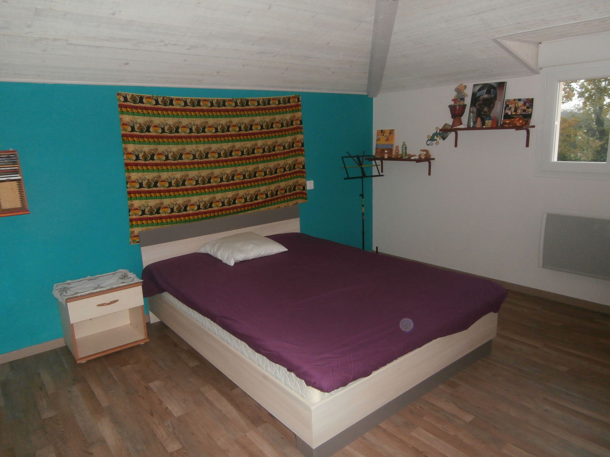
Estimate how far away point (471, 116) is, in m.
3.50
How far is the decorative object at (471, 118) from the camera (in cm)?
353.7
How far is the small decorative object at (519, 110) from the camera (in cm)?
332.1
